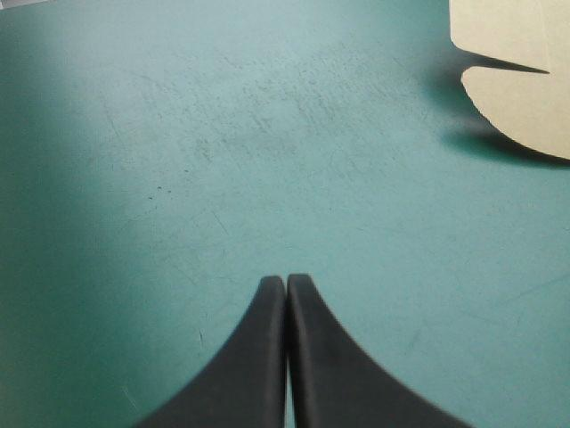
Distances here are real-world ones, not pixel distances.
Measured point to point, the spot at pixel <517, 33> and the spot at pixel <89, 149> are forty-six centimetres apart.
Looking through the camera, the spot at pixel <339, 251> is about thirty-six centimetres away.
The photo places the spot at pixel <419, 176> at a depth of forty-two centimetres.
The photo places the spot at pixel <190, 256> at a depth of thirty-five centimetres.
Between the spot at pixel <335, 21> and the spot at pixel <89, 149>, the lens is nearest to the spot at pixel <89, 149>.
